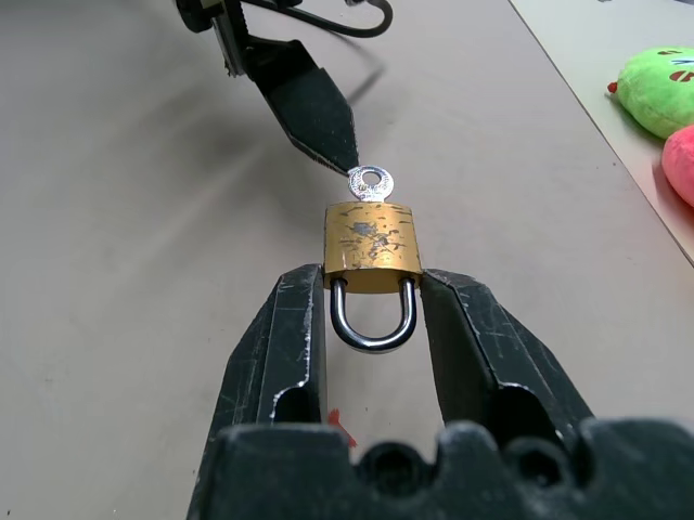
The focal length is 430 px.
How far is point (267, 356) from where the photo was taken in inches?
2.59

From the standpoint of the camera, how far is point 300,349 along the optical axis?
0.218ft

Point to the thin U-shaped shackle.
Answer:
[374, 325]

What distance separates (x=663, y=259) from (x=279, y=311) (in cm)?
27.8

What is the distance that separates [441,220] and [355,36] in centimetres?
17.4

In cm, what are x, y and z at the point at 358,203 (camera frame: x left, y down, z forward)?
(-0.4, -1.4, 11.1)

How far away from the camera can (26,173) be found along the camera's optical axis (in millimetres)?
181

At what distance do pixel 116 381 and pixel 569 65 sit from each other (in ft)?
1.34

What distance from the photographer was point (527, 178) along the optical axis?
0.27 m

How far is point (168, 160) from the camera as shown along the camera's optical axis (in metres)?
0.20

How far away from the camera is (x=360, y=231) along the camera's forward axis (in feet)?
0.35

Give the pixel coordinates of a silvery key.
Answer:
[372,182]

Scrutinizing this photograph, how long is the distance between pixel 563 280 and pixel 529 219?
42 mm

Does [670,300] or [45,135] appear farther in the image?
[670,300]

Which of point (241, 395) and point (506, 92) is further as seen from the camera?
point (506, 92)

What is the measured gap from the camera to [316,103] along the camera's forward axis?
0.18m

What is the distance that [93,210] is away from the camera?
17.8 cm

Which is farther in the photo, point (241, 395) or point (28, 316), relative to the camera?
point (28, 316)

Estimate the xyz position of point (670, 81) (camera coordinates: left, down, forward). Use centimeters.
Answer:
(-23.2, -12.5, 30.5)
